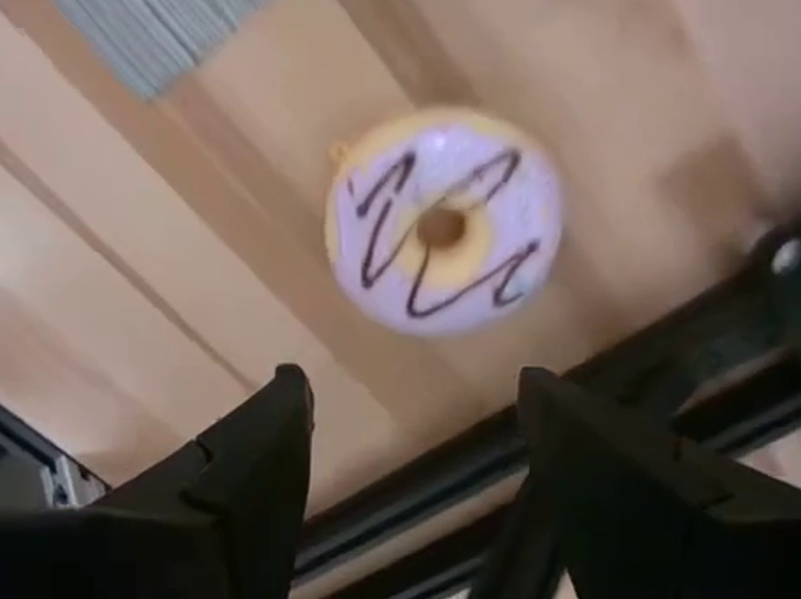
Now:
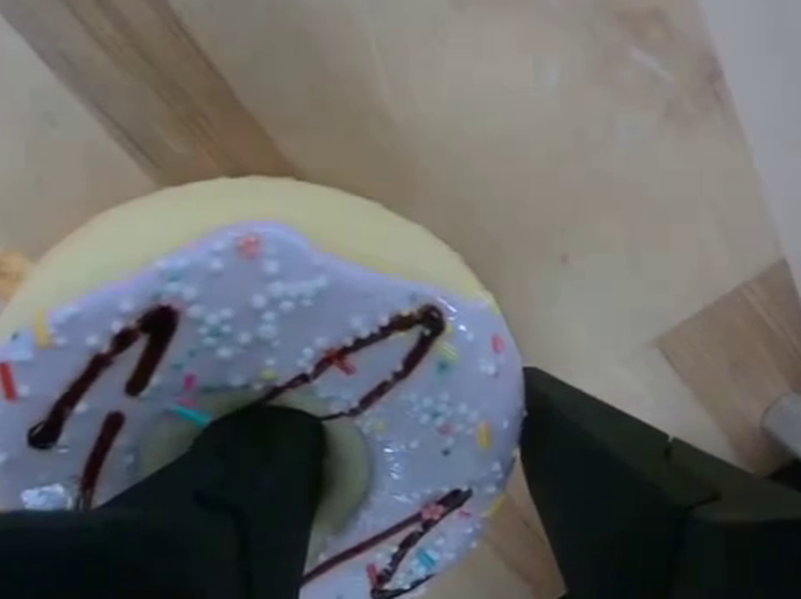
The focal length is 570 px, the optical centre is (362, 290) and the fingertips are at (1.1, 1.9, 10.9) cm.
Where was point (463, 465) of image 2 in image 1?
[536, 227]
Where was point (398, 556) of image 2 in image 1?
[506, 279]
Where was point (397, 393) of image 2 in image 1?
[503, 190]
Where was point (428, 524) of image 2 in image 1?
[521, 259]
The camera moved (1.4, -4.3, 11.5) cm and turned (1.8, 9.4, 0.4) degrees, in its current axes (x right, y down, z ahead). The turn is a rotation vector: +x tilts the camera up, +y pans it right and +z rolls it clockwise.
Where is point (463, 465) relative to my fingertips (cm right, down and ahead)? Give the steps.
Match in image 1: (536, 227)
Lens distortion: small
With the camera's turn undone = (536, 227) rotated by (-1.8, -9.4, -0.4) degrees = (437, 246)
Parallax in y = 246 − 465 = -219 px
Pixels from centre = 246 − 290 = -44 px
Depth = (focal length × move down − pixels from centre × move ahead) ÷ parallax = (570 × (-4.3) − (-44) × 11.5) ÷ (-219) = (-2451 − (-506)) ÷ (-219) = -1945 ÷ (-219) = 8.9 cm
Right of the camera = (x − centre x) × depth ÷ focal length = (463 − 362) × 8.9 ÷ 570 = 1.6 cm
Down from the camera = (y − centre y) × depth ÷ focal length = (465 − 290) × 8.9 ÷ 570 = 2.7 cm
Offset = (right, down, depth) − fingertips = (1.6, 2.7, 8.9) − (1.1, 1.9, 10.9) = (0.5, 0.8, -2.0) cm
Would the fingertips close on that exact spot? yes
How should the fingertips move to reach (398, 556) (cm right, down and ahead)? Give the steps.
Match in image 1: (506, 279)
Lens distortion: small
With the camera's turn undone = (506, 279) rotated by (-1.8, -9.4, -0.4) degrees = (410, 296)
Parallax in y = 296 − 556 = -260 px
Pixels from centre = 296 − 290 = 6 px
Depth = (focal length × move down − pixels from centre × move ahead) ÷ parallax = (570 × (-4.3) − 6 × 11.5) ÷ (-260) = (-2451 − 69) ÷ (-260) = -2520 ÷ (-260) = 9.7 cm
Right of the camera = (x − centre x) × depth ÷ focal length = (398 − 362) × 9.7 ÷ 570 = 0.6 cm
Down from the camera = (y − centre y) × depth ÷ focal length = (556 − 290) × 9.7 ÷ 570 = 4.5 cm
Offset = (right, down, depth) − fingertips = (0.6, 4.5, 9.7) − (1.1, 1.9, 10.9) = (-0.5, 2.6, -1.2) cm
Would the fingertips close on that exact spot? no
